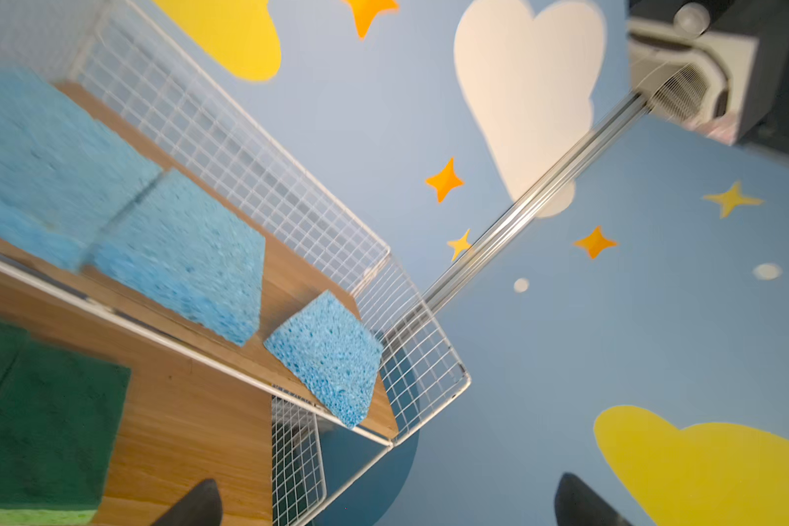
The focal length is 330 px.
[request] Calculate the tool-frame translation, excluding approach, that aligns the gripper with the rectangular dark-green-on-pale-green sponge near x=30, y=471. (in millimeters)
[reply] Left 216mm; down 95mm.
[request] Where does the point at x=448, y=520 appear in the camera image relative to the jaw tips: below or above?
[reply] Below.
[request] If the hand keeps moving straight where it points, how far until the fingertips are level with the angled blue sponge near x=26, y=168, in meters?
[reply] 0.077m.
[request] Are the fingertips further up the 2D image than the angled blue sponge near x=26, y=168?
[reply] No.
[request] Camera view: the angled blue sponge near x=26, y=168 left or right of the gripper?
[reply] Left.
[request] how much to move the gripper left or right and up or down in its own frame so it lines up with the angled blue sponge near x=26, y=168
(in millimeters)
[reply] Left 147mm; up 67mm.
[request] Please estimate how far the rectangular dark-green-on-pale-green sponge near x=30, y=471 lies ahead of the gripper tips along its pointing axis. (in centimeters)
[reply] 6.7cm.
